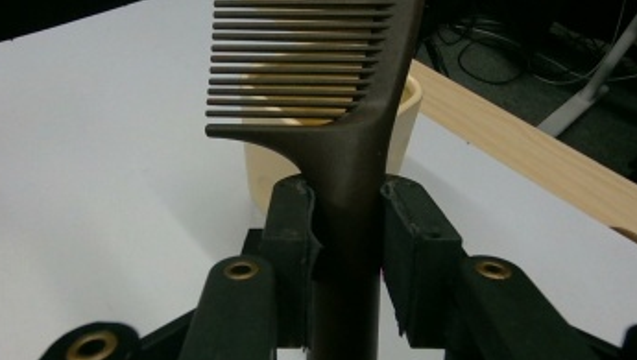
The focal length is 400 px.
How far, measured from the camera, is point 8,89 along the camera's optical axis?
36.1cm

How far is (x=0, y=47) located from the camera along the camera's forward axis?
40.2cm

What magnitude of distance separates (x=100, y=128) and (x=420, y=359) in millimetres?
305

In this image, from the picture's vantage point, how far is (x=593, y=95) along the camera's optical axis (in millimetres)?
1402

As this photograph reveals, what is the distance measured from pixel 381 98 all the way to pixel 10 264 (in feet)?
0.924

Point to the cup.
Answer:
(405, 109)

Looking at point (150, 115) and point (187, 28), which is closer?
point (150, 115)

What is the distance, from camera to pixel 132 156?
1.053 ft

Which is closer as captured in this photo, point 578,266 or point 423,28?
point 578,266

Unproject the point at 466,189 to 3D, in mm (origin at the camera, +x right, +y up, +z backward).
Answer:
(117, -7, -319)

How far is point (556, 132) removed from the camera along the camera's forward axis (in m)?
1.307

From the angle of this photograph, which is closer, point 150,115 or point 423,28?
point 150,115

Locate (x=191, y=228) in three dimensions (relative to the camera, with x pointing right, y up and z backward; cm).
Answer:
(-8.9, -3.4, -28.0)

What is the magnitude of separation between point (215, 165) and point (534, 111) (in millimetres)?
1405

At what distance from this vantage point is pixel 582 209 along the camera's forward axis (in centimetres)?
34.1

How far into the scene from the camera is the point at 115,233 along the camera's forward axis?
10.74 inches

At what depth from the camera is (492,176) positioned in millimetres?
330

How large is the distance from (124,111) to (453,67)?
1.450 metres
